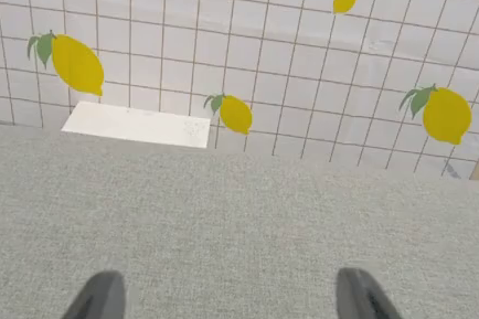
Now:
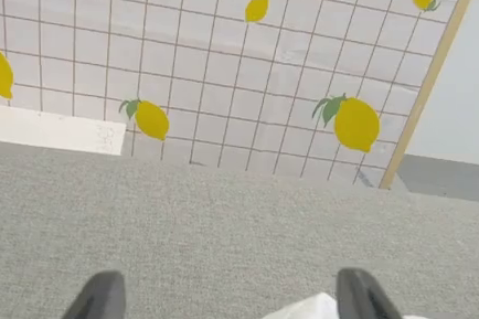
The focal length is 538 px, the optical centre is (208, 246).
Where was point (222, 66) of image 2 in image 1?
[308, 59]
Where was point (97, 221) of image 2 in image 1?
[215, 213]
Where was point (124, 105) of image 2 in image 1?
[209, 100]
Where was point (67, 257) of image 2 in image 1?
[192, 248]
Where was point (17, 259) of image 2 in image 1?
[146, 249]
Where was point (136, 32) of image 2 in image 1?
[223, 28]
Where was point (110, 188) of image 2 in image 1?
[222, 181]
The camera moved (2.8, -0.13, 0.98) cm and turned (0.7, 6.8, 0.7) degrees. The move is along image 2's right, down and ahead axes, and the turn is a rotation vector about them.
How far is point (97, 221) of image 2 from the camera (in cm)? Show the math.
Match in image 1: (215, 213)
Lens distortion: small
Corrected for the turn = (215, 213) rotated by (-0.7, -6.8, -0.7) degrees = (151, 220)
Shift in x = 151 - 97 = 54 px
Pixels from centre = 151 - 208 = -57 px
Depth = (focal length · move right - pixels from centre · move ahead) / shift = (538 · 2.8 - (-57) · 0.98) / 54 = (1506.4 - (-55.86)) / 54 = 1562.26 / 54 = 28.9 cm
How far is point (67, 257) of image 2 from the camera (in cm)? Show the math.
Match in image 1: (192, 248)
Lens distortion: small
Corrected for the turn = (192, 248) rotated by (-0.7, -6.8, -0.7) degrees = (128, 255)
Shift in x = 128 - 67 = 61 px
Pixels from centre = 128 - 208 = -80 px
Depth = (focal length · move right - pixels from centre · move ahead) / shift = (538 · 2.8 - (-80) · 0.98) / 61 = (1506.4 - (-78.4)) / 61 = 1584.8 / 61 = 26.0 cm
